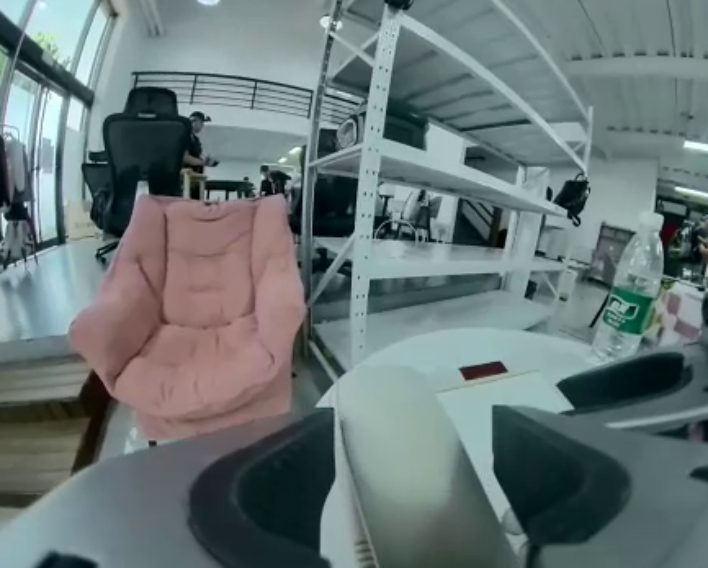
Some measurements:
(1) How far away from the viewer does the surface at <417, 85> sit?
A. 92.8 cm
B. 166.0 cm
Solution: A
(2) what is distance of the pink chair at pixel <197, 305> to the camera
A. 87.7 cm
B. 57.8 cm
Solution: A
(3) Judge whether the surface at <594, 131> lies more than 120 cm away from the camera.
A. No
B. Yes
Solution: B
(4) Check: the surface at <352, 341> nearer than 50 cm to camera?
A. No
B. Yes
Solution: A
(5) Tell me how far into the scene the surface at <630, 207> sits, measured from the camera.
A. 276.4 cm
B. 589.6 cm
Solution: A
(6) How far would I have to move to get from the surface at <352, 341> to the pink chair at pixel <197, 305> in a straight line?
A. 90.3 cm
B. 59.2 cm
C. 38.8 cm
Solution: B
